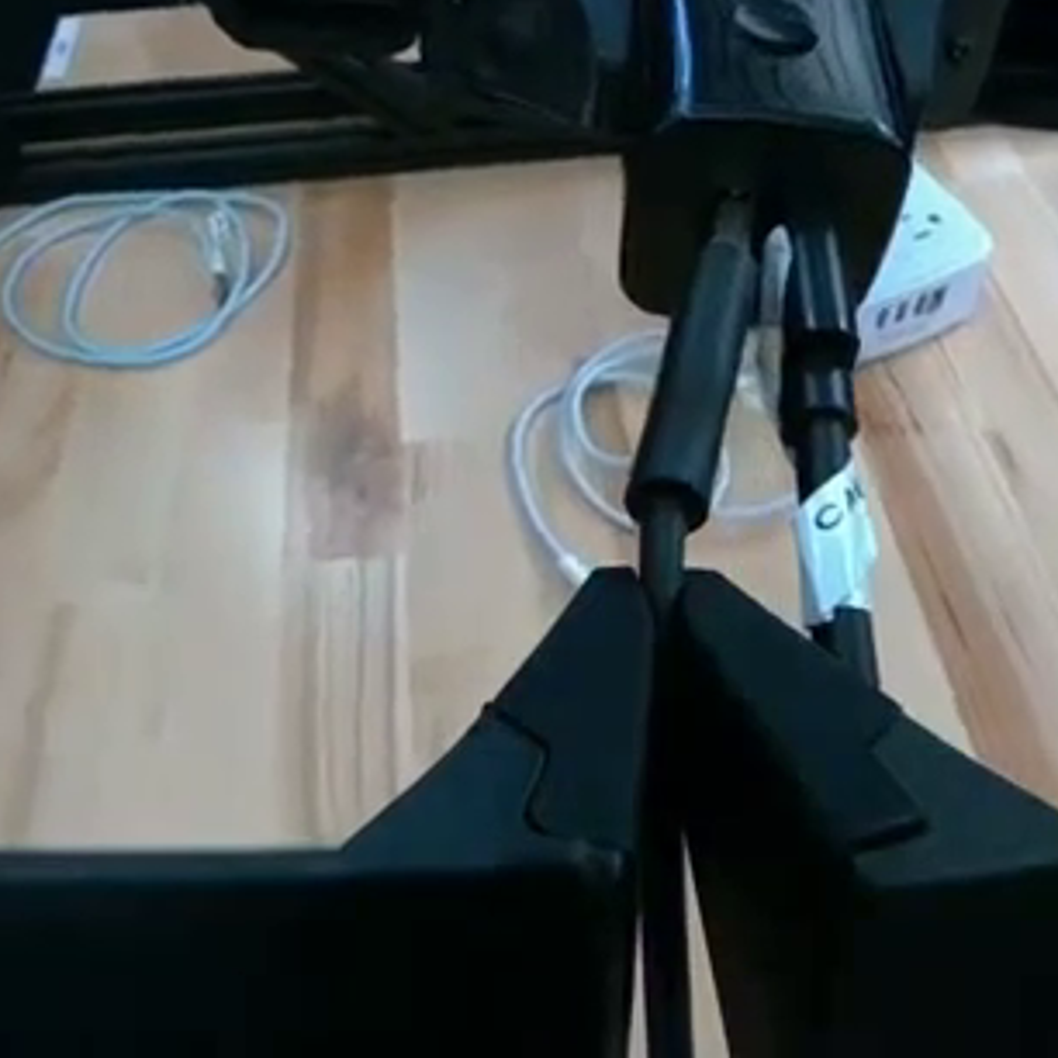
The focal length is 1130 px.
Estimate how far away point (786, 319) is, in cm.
12.4
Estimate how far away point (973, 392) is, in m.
0.476
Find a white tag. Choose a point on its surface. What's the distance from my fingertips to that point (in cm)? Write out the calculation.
Where the fingertips would meet: at (682, 617), depth ≈ 10.9 cm
White tag: at (834, 534), depth ≈ 11.1 cm
Forward = object depth − fingertip depth = 11.1 − 10.9 = 0.2 cm
Right of the fingertips ≈ 1.5 cm
Down from the fingertips ≈ -0.8 cm
Distance = √(forward² + right² + down²) = √(0.2² + 1.5² + (-0.8)²) = 1.7 cm
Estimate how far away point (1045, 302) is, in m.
0.511
